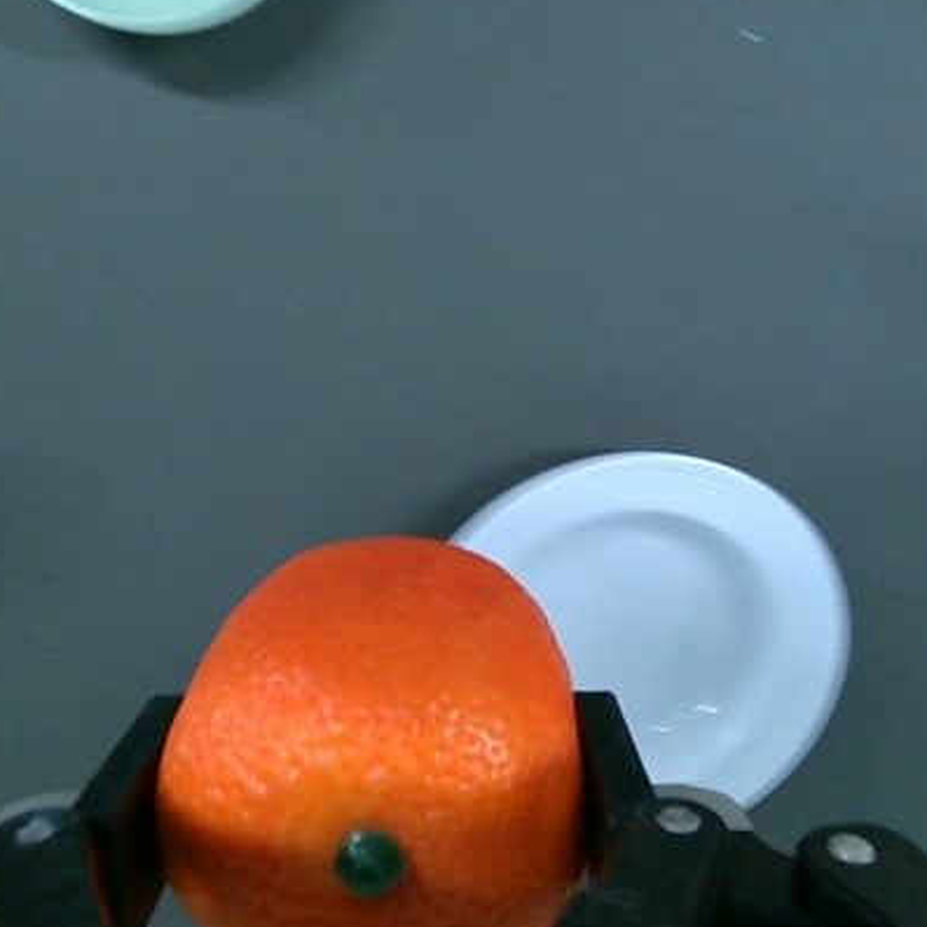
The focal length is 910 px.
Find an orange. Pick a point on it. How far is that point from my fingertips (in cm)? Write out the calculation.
Where the fingertips would meet: pixel (385, 771), depth ≈ 16.4 cm
Orange: pixel (371, 792), depth ≈ 11.5 cm
Ahead = object depth - fingertip depth = 11.5 - 16.4 = -4.9 cm
Right of the fingertips ≈ 0.1 cm
Down from the fingertips ≈ -1.6 cm
Distance = √(ahead² + right² + down²) = √((-4.9)² + 0.1² + (-1.6)²) = 5.2 cm
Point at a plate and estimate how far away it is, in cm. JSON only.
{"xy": [687, 588], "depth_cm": 46.1}
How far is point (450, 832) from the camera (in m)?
0.115
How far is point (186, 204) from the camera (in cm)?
40.0
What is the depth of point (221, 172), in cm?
39.7
